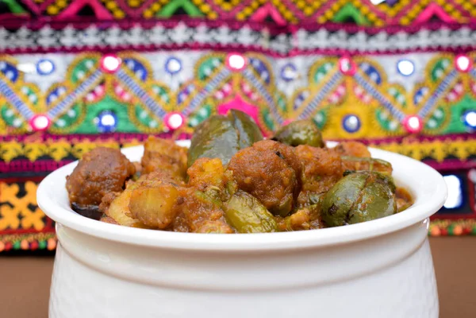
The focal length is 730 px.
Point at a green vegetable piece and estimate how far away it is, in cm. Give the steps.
Location: (359, 199)
Edges: (321, 211), (395, 188)
Size in the image = sqrt((395 - 321)**2 + (211 - 188)**2) = 77 px
Real size ~ 3.4 cm
Depth = focal length * real size / size in the image = 730 * 3.4 / 77 = 32.2 cm
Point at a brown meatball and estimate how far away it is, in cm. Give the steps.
Location: (268, 174)
Edges: (245, 148), (293, 204)
Size in the image = sqrt((293 - 245)**2 + (204 - 148)**2) = 74 px
Real size ~ 3.2 cm
Depth = focal length * real size / size in the image = 730 * 3.2 / 74 = 31.6 cm
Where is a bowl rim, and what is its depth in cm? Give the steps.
Location: (249, 240)
Edges: (55, 221), (443, 202)
Size in the image = sqrt((443 - 55)**2 + (221 - 202)**2) = 388 px
Real size ~ 14.5 cm
Depth = focal length * real size / size in the image = 730 * 14.5 / 388 = 27.3 cm
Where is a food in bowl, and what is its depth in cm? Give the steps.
Location: (238, 182)
Edges: (67, 184), (407, 191)
Size in the image = sqrt((407 - 67)**2 + (191 - 184)**2) = 340 px
Real size ~ 15.2 cm
Depth = focal length * real size / size in the image = 730 * 15.2 / 340 = 32.6 cm
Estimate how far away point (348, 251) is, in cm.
27.8
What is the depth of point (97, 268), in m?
0.29
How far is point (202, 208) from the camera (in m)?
0.30
